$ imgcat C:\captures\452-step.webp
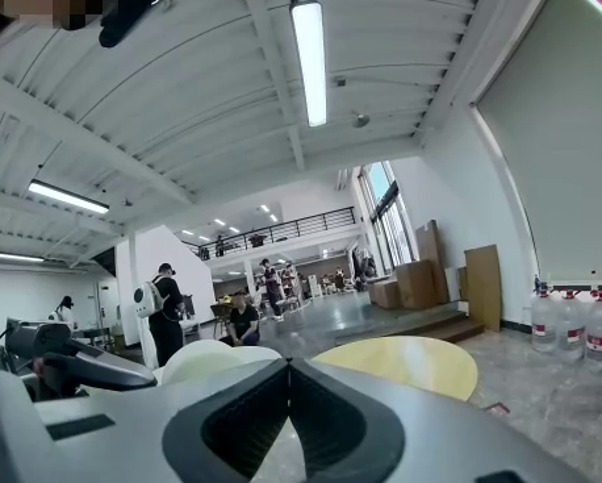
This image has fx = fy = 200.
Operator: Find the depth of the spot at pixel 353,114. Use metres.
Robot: ~1.85 m
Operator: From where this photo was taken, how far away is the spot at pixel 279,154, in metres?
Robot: ~2.63 m
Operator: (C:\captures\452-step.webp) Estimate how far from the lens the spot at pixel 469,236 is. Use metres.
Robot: ~2.05 m
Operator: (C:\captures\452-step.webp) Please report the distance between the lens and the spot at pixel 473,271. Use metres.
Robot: ~1.99 m
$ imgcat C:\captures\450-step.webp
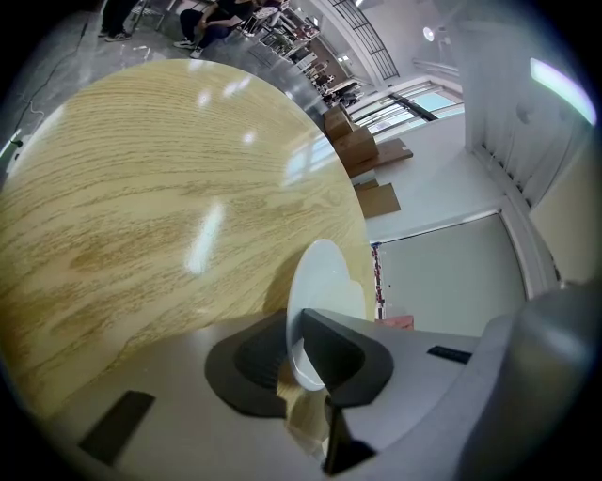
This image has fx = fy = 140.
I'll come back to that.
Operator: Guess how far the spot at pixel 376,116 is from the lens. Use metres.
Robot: ~3.09 m
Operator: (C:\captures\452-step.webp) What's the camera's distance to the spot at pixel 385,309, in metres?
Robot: ~2.93 m
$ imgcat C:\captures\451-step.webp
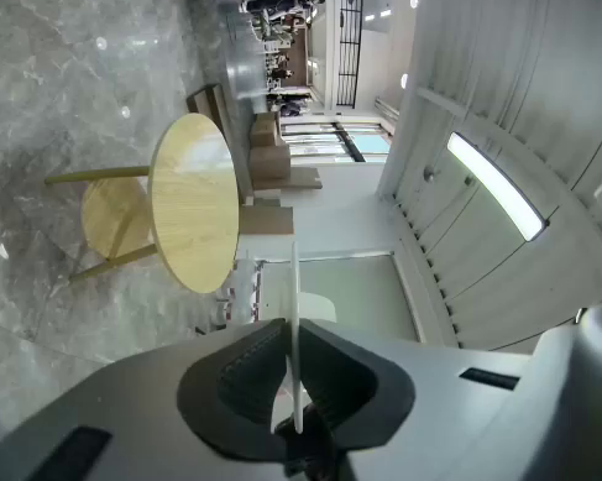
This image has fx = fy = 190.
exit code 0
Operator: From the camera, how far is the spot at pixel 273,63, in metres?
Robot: ~5.89 m
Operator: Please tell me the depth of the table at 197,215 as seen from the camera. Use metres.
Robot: ~0.47 m
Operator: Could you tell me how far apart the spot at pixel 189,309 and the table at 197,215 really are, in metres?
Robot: ~1.34 m
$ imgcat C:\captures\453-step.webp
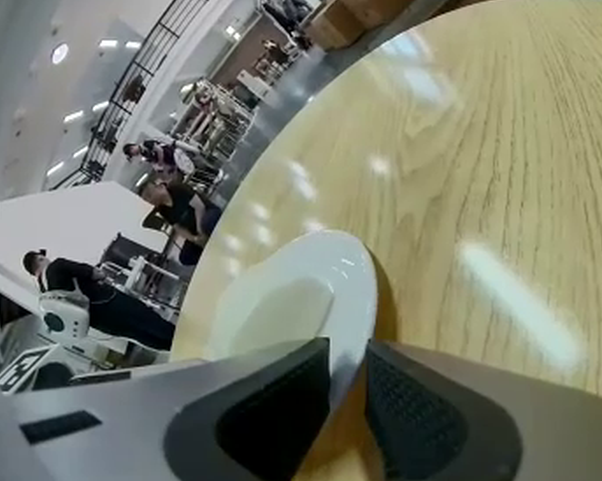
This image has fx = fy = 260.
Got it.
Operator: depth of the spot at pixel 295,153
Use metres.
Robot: ~0.32 m
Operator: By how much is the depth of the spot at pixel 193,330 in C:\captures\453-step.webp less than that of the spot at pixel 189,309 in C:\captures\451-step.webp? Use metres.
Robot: 1.12 m
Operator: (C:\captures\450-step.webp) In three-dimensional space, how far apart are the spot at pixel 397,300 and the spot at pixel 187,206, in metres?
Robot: ~2.13 m
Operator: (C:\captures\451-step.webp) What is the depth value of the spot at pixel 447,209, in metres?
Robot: ~1.85 m
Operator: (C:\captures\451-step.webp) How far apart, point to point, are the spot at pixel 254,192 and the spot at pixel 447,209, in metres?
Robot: ~2.79 m
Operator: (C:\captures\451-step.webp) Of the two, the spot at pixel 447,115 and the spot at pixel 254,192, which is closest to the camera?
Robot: the spot at pixel 447,115
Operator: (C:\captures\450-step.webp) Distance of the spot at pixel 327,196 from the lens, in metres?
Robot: ~0.21 m
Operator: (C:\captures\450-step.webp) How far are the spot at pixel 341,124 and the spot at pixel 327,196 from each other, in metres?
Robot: ~2.65 m
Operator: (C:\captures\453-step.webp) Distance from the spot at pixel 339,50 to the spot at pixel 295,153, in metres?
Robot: ~2.85 m
